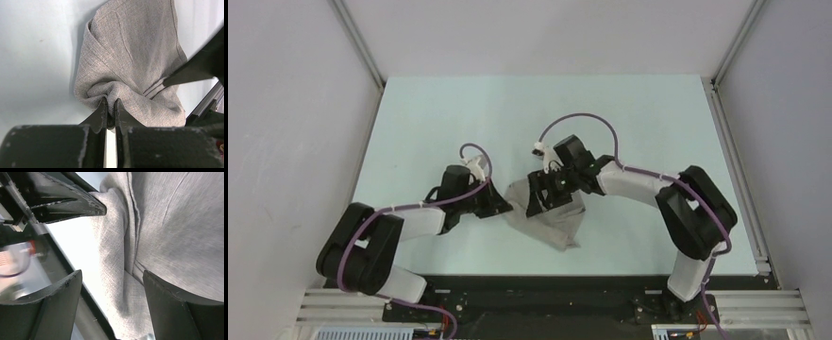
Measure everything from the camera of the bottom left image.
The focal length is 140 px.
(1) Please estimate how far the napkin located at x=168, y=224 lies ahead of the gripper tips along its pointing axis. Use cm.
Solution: 3.9 centimeters
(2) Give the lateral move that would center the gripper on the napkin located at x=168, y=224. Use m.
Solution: right 0.063 meters
